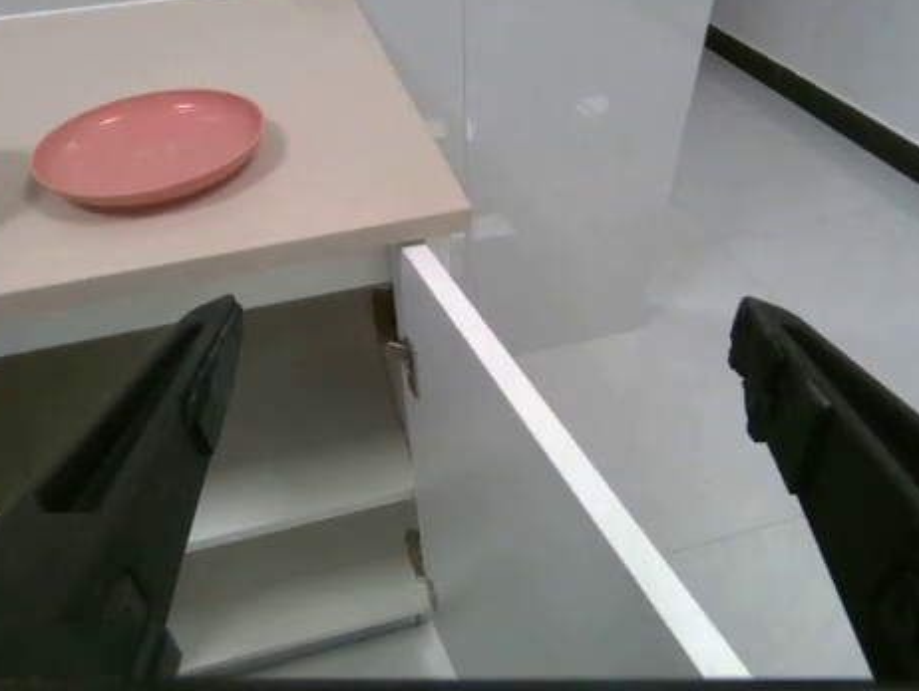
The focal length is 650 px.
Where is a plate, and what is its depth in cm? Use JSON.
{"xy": [146, 146], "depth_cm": 50.8}
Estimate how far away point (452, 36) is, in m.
0.931
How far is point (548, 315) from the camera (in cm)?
136.3
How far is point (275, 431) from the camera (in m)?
0.738
